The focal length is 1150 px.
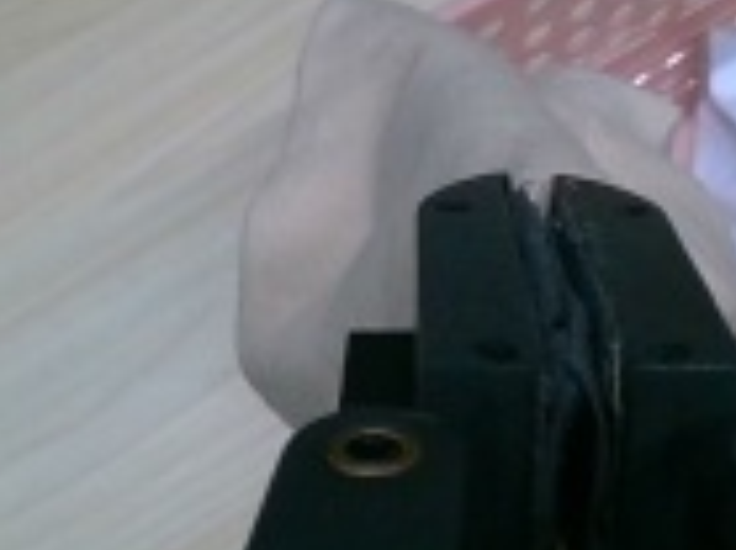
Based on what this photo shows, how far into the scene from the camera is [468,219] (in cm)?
10.9

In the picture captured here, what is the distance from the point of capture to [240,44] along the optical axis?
380mm

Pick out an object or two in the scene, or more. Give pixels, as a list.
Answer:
- beige sock (373, 150)

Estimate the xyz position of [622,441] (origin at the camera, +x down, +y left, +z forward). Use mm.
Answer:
(12, -18, 82)

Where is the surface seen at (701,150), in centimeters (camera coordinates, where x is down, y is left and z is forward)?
(-3.8, -10.2, 34.4)

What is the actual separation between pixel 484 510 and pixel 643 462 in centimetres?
1.2

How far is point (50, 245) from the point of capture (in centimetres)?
36.5

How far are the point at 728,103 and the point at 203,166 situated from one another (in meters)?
0.164

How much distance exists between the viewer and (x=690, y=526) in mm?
81

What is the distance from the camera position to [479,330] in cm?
8.7

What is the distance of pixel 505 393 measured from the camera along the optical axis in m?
0.082

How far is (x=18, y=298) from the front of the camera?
36.0cm

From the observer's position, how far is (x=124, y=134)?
37.4cm
